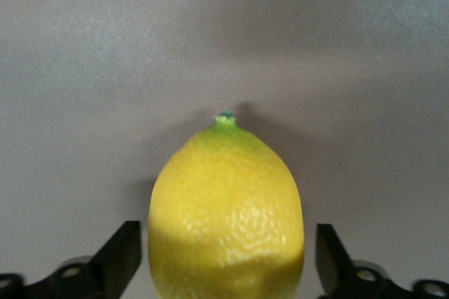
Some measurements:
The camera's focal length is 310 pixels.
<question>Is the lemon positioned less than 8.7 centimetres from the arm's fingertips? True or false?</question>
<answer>True.</answer>
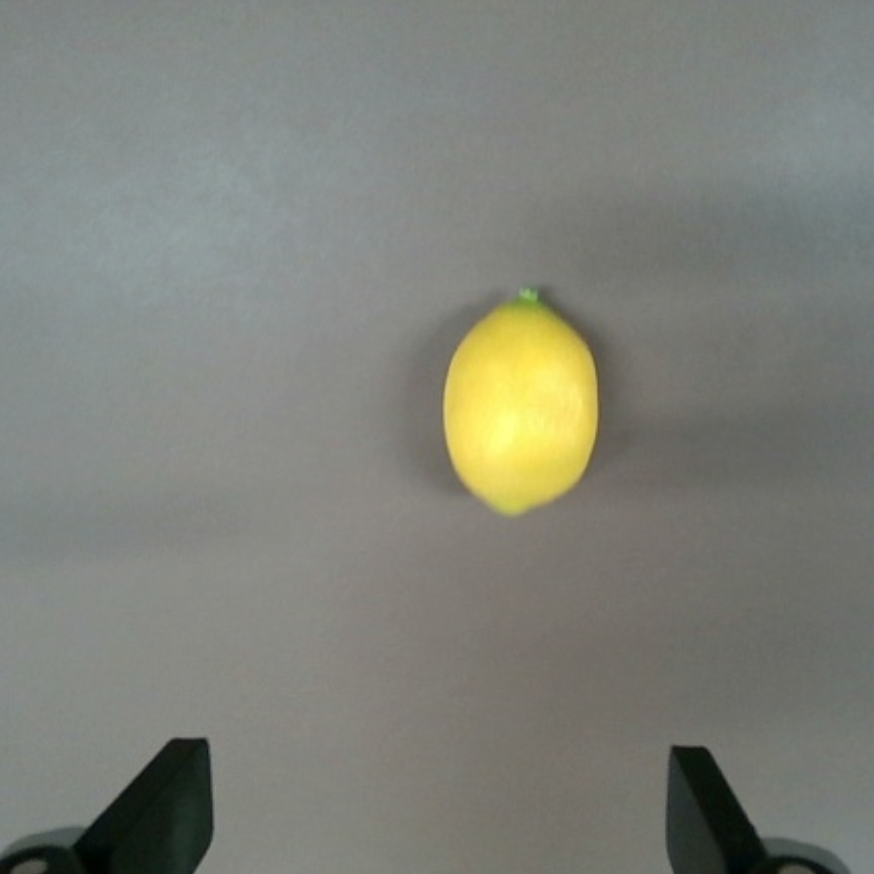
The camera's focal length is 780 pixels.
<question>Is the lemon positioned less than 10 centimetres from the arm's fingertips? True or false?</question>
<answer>False.</answer>
